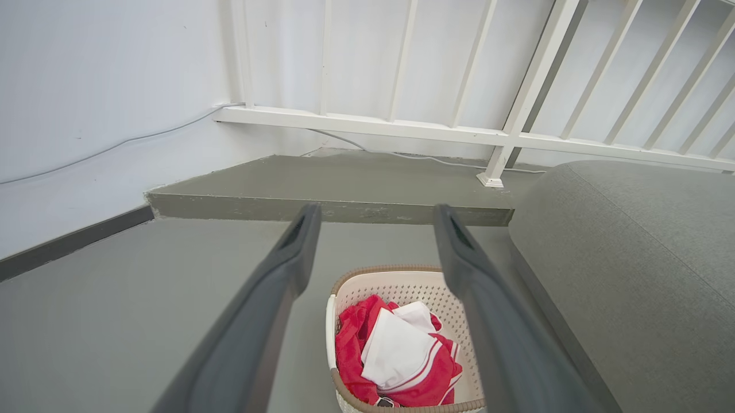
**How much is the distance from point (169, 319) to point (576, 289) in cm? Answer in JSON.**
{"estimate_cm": 76.5}

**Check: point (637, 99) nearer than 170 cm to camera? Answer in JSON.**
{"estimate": true}

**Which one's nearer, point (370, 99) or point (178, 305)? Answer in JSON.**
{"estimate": "point (178, 305)"}

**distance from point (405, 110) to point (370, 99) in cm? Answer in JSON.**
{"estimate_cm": 14.2}

